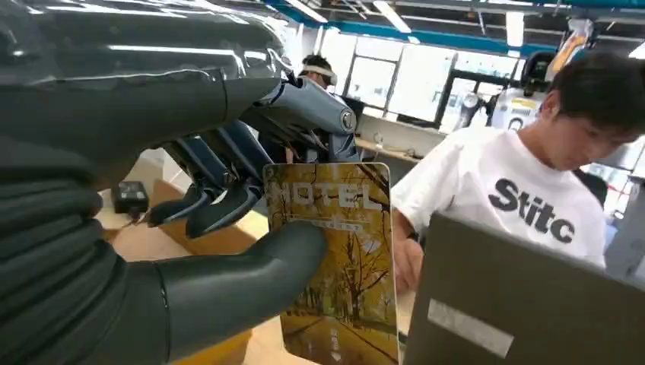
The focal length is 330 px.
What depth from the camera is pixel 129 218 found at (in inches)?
21.90
